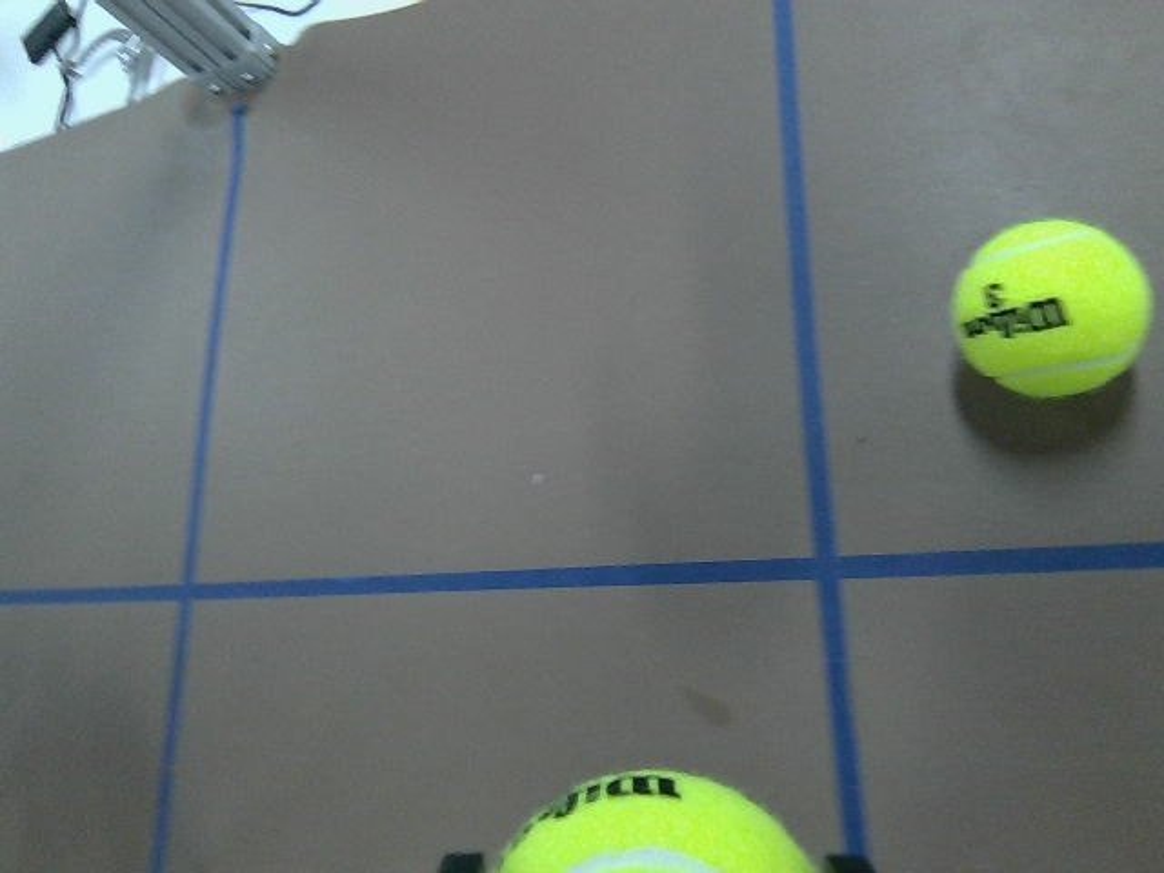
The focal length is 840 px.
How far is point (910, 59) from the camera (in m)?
0.439
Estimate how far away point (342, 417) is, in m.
0.557
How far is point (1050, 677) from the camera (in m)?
0.342
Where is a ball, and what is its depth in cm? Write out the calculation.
Location: (1052, 299)
Edge pixels: (1052, 220), (1052, 397)
Size in pixels = 397 - 220 = 177 px
Actual size ≈ 7.1 cm
Distance from the camera = focal length × actual size / size in pixels = 840 × 7.1 / 177 = 33.7 cm
